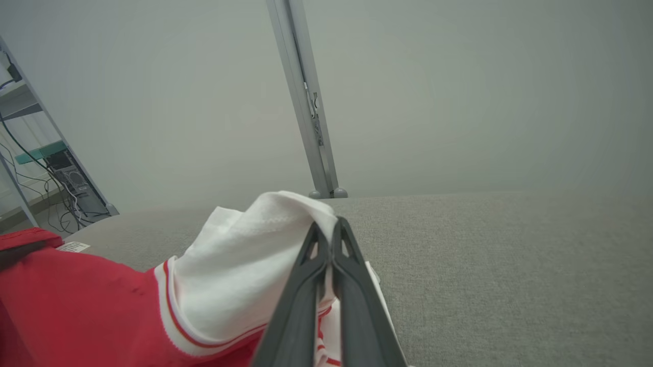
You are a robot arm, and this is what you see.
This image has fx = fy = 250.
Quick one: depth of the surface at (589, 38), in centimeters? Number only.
40.9

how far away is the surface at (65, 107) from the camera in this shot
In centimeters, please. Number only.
83.0

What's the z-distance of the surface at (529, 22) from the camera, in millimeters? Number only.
426

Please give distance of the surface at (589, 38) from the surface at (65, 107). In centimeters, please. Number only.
143.2

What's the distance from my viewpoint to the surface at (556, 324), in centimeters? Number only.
17.6

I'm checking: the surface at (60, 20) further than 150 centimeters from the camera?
Nope

